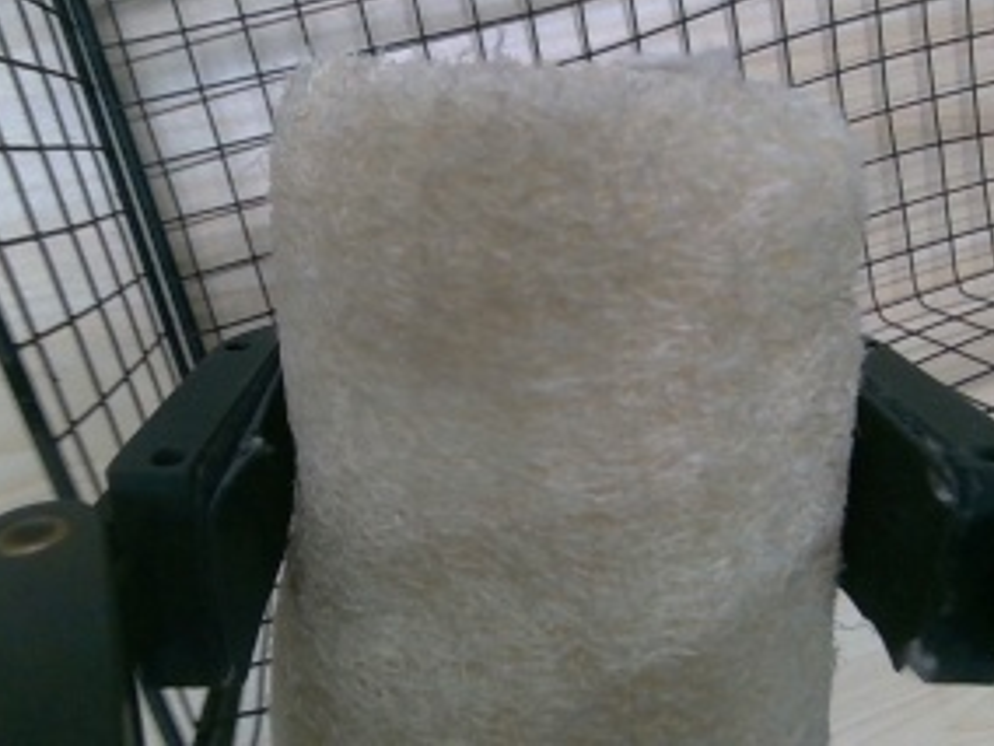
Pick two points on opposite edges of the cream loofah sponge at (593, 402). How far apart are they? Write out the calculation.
Actual span ~ 5.5 cm
Edges: (292, 402), (852, 402)
Apparent span = 852 - 292 = 560 px
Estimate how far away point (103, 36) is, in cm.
16.2
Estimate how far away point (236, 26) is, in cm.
16.7
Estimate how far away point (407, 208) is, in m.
0.06
